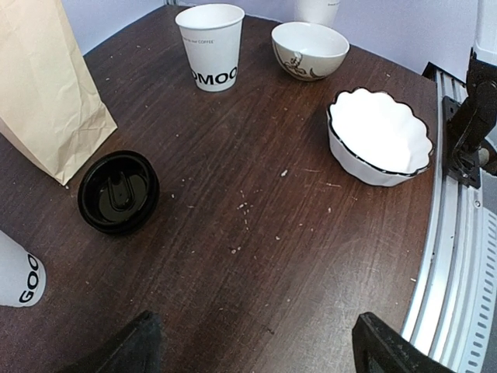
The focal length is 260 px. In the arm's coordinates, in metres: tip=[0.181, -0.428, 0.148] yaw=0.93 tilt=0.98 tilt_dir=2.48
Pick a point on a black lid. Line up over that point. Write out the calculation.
Black lid: at (118, 196)
Where the gripper would land: (254, 335)
Offset right in the image ~ -0.145 m
Offset up in the image ~ 0.126 m
Image right, in the arm's axes = (cos(yaw), sin(yaw)) = (cos(0.93), sin(0.93)) = (0.598, 0.802)
Image up, in the arm's axes = (-sin(yaw), cos(yaw)) = (-0.802, 0.598)
Move = offset right * image right + offset up * image up = -0.145 * (0.598, 0.802) + 0.126 * (-0.802, 0.598) = (-0.188, -0.041) m
New position = tip + move = (0.181, -0.428) + (-0.188, -0.041) = (-0.007, -0.469) m
Distance to move = sqrt((-0.188)**2 + (-0.041)**2) = 0.192 m
Already lined up (within 0.02 m)? 0.192 >= 0.02, so no
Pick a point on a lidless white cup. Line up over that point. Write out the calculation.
Lidless white cup: at (210, 26)
Where the gripper would land: (254, 335)
Offset right in the image ~ -0.055 m
Offset up in the image ~ 0.295 m
Image right, in the arm's axes = (cos(yaw), sin(yaw)) = (cos(0.93), sin(0.93)) = (0.598, 0.802)
Image up, in the arm's axes = (-sin(yaw), cos(yaw)) = (-0.802, 0.598)
Move = offset right * image right + offset up * image up = -0.055 * (0.598, 0.802) + 0.295 * (-0.802, 0.598) = (-0.269, 0.132) m
New position = tip + move = (0.181, -0.428) + (-0.269, 0.132) = (-0.088, -0.296) m
Distance to move = sqrt((-0.269)**2 + 0.132**2) = 0.300 m
Already lined up (within 0.02 m)? 0.300 >= 0.02, so no
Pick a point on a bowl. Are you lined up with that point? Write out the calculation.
Bowl: at (314, 47)
Where the gripper would land: (254, 335)
Offset right in the image ~ 0.095 m
Offset up in the image ~ 0.401 m
Image right, in the arm's axes = (cos(yaw), sin(yaw)) = (cos(0.93), sin(0.93)) = (0.598, 0.802)
Image up, in the arm's axes = (-sin(yaw), cos(yaw)) = (-0.802, 0.598)
Move = offset right * image right + offset up * image up = 0.095 * (0.598, 0.802) + 0.401 * (-0.802, 0.598) = (-0.265, 0.316) m
New position = tip + move = (0.181, -0.428) + (-0.265, 0.316) = (-0.084, -0.112) m
Distance to move = sqrt((-0.265)**2 + 0.316**2) = 0.412 m
Lined up (within 0.02 m)? 0.412 >= 0.02, so no
